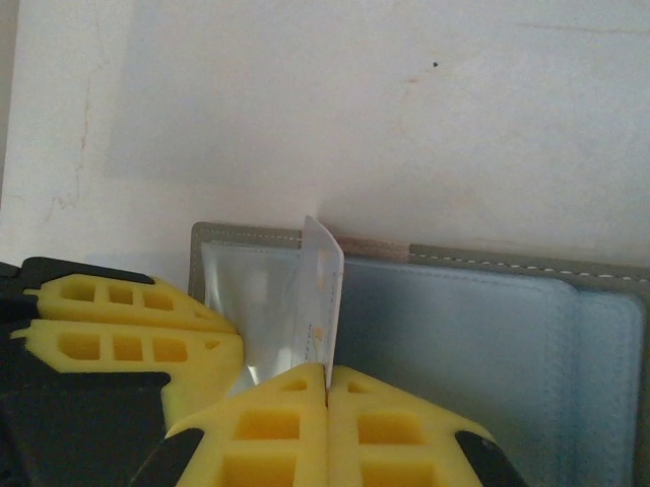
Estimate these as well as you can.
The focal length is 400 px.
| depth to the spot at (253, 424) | 7.1 cm |
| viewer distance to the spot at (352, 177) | 11.9 cm |
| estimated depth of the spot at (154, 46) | 19.6 cm |
